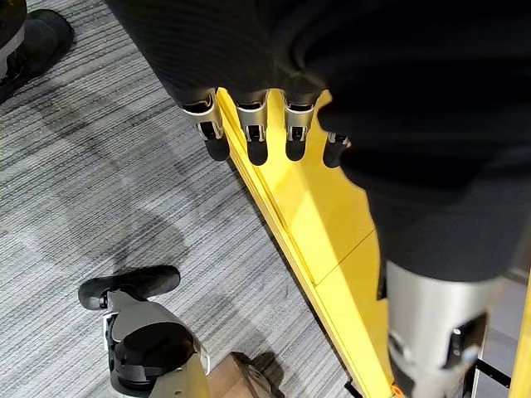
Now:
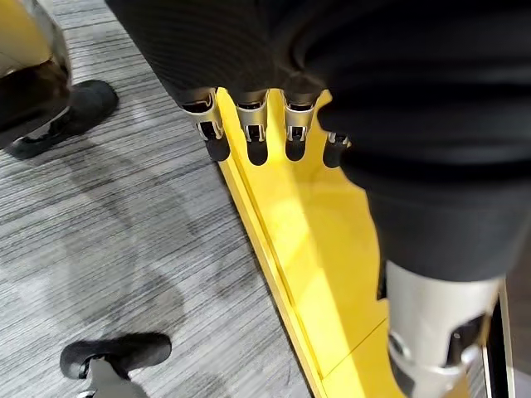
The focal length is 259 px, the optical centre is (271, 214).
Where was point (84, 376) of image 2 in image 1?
[105, 306]
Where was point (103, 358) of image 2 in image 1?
[119, 290]
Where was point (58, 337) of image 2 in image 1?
[72, 278]
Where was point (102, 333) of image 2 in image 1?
[113, 270]
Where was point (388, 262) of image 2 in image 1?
on the gripper
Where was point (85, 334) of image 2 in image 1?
[97, 272]
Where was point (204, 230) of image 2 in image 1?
[192, 169]
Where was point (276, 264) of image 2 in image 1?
[265, 191]
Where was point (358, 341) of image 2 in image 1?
[345, 253]
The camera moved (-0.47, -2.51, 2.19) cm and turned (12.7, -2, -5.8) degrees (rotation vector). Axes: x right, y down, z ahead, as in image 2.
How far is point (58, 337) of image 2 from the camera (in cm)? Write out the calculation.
In image 1: (72, 278)
Lens distortion: small
With the camera's turn undone = (72, 278) rotated by (-12.7, 2, 5.8) degrees = (63, 319)
Shift in y = 319 - 337 = -18 px
Pixels from centre = 319 - 214 = 105 px
Depth = (focal length * move down - pixels from centre * move ahead) / shift = (259 * (-2.51) - 105 * 2.19) / (-18) = (-650.09 - 229.95) / (-18) = -880.04 / (-18) = 48.9 cm
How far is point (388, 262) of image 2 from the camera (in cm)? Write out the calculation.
In image 1: it moves with the camera, so can't triangulate
Depth ≈ 7.0 cm
